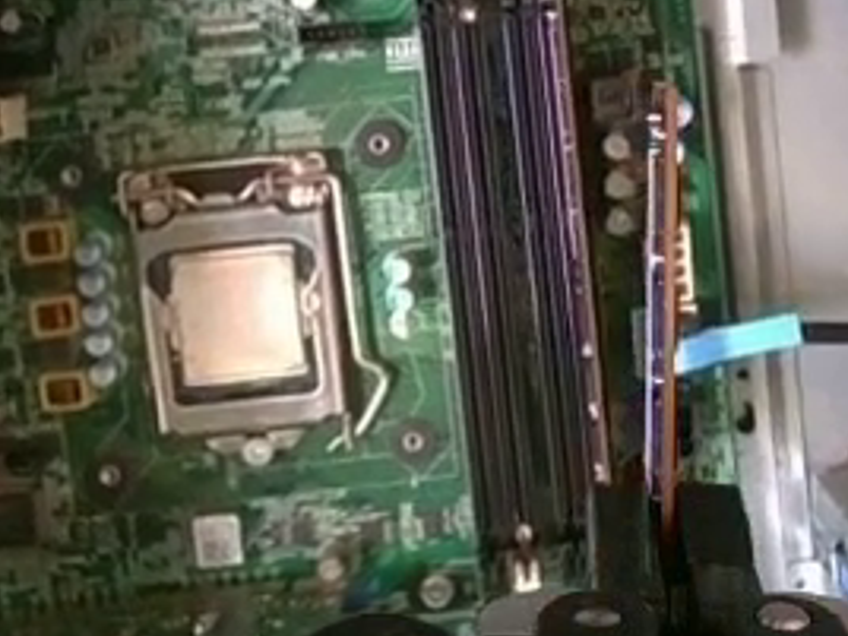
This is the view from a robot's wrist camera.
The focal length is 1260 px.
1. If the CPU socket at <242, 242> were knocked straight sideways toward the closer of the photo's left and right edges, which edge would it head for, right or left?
Left
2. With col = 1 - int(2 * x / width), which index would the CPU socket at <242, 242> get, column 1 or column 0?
Column 1
